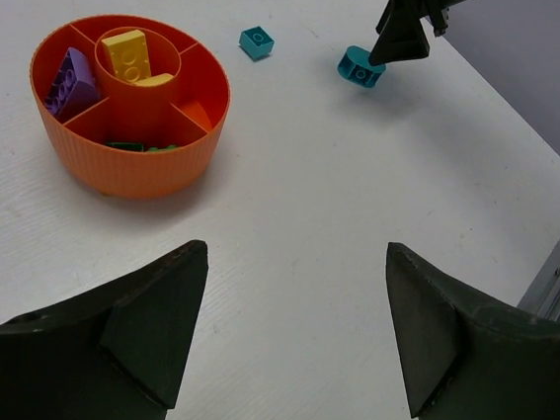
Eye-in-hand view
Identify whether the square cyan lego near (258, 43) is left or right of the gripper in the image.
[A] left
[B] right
[A]
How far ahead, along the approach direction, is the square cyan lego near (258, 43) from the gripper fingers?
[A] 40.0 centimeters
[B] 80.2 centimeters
[A]
